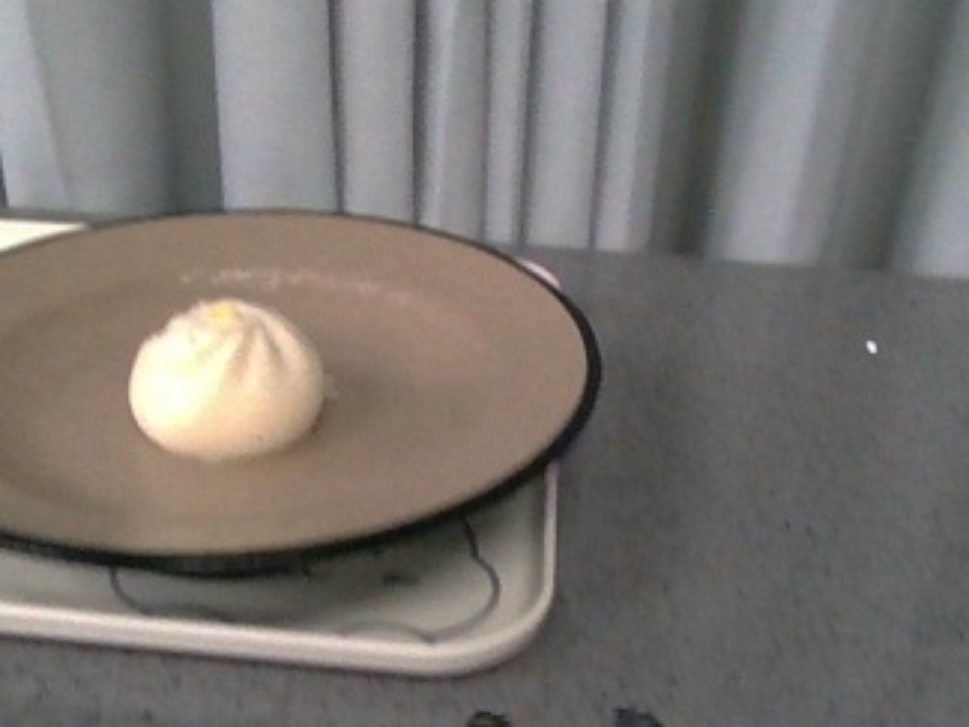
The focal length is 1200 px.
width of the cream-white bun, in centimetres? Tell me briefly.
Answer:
The cream-white bun measures 5.9 centimeters across.
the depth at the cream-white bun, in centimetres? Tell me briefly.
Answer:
The distance from the camera to the cream-white bun is 35.1 centimeters.
